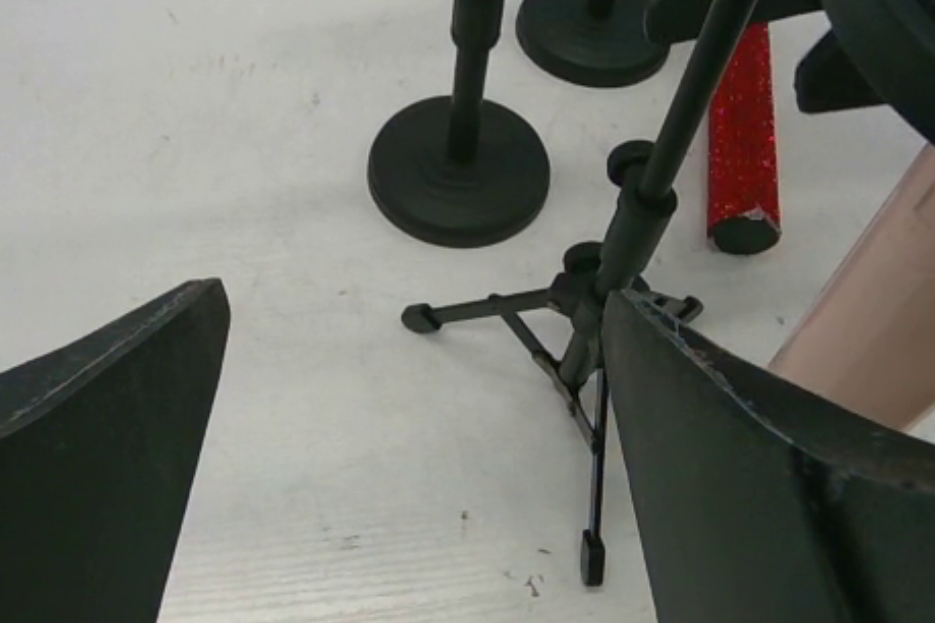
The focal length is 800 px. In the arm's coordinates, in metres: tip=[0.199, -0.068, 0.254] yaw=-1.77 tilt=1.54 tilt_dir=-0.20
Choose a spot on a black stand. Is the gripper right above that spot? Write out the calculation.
Black stand: at (457, 161)
Going straight down, the gripper lands at: (399, 599)
Offset right in the image ~ 0.024 m
Offset up in the image ~ 0.232 m
Image right, in the arm's axes = (cos(yaw), sin(yaw)) = (cos(-1.77), sin(-1.77)) = (-0.198, -0.980)
Image up, in the arm's axes = (-sin(yaw), cos(yaw)) = (0.980, -0.198)
Move = offset right * image right + offset up * image up = 0.024 * (-0.198, -0.980) + 0.232 * (0.980, -0.198) = (0.223, -0.069) m
New position = tip + move = (0.199, -0.068) + (0.223, -0.069) = (0.422, -0.137) m
Length of the move = sqrt(0.223**2 + (-0.069)**2) = 0.233 m
Lined up (within 0.02 m)? 0.233 >= 0.02, so no
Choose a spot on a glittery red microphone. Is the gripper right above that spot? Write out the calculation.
Glittery red microphone: at (742, 129)
Going straight down, the gripper lands at: (399, 599)
Offset right in the image ~ 0.194 m
Offset up in the image ~ 0.255 m
Image right, in the arm's axes = (cos(yaw), sin(yaw)) = (cos(-1.77), sin(-1.77)) = (-0.198, -0.980)
Image up, in the arm's axes = (-sin(yaw), cos(yaw)) = (0.980, -0.198)
Move = offset right * image right + offset up * image up = 0.194 * (-0.198, -0.980) + 0.255 * (0.980, -0.198) = (0.211, -0.241) m
New position = tip + move = (0.199, -0.068) + (0.211, -0.241) = (0.410, -0.309) m
Length of the move = sqrt(0.211**2 + (-0.241)**2) = 0.320 m
Lined up (within 0.02 m)? 0.320 >= 0.02, so no
